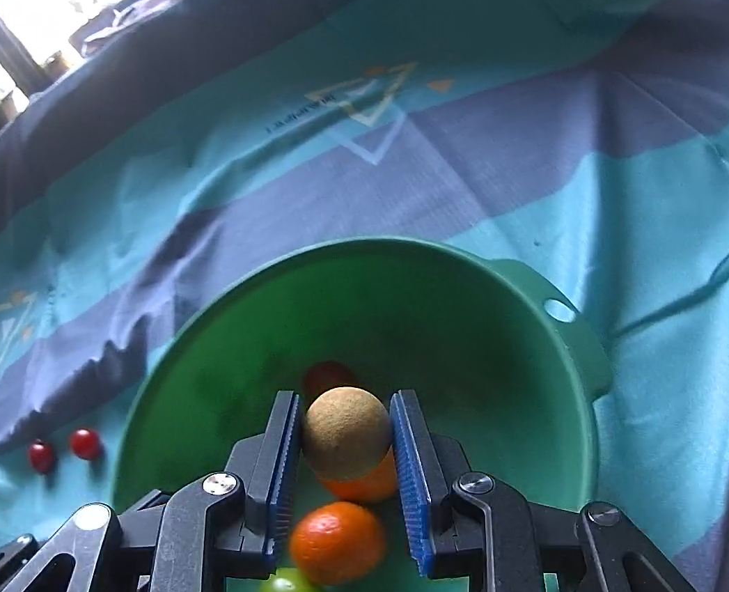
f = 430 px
<question>I need to know: is the spot at pixel (607, 185) over 10 centimeters from the camera?</question>
<answer>Yes.</answer>
<question>What's the camera's distance to the spot at pixel (105, 482)? Report lengths in cm.</question>
<answer>Estimated at 26.8 centimeters.</answer>
<question>camera to the spot at pixel (358, 590) distance pls
Report lengths in cm.</question>
<answer>16.9 centimeters from the camera.</answer>
<question>What's the depth to the spot at pixel (583, 583)? Report lengths in cm.</question>
<answer>Maybe 5.7 centimeters.</answer>
<question>What's the difference between how far the spot at pixel (51, 261) is and how far the spot at pixel (427, 97) is from the camera? Report lengths in cm.</question>
<answer>It's 9.1 centimeters deeper.</answer>
